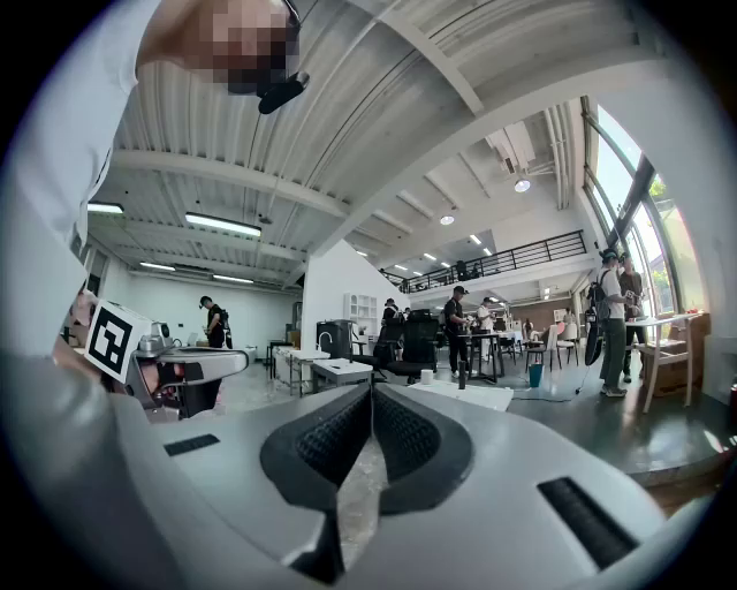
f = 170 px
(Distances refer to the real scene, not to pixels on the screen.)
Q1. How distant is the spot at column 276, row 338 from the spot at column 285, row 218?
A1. 458.0 centimeters or so.

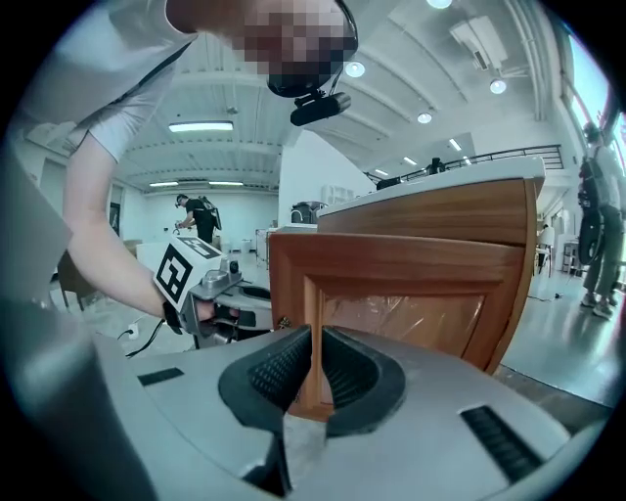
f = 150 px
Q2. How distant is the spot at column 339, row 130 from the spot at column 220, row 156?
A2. 609.2 centimeters or so.

